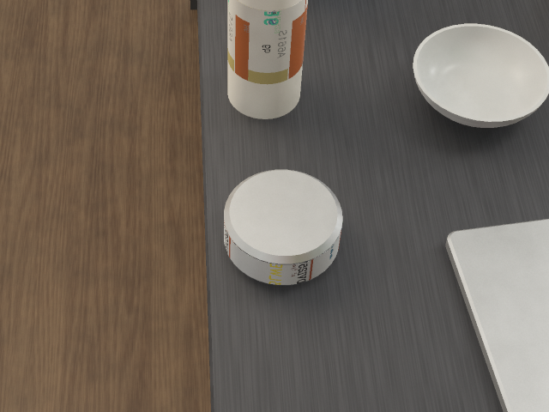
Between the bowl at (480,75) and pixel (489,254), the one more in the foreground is pixel (489,254).
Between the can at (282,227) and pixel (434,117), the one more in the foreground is the can at (282,227).
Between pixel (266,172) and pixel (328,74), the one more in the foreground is pixel (266,172).
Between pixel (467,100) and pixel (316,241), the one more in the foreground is pixel (316,241).
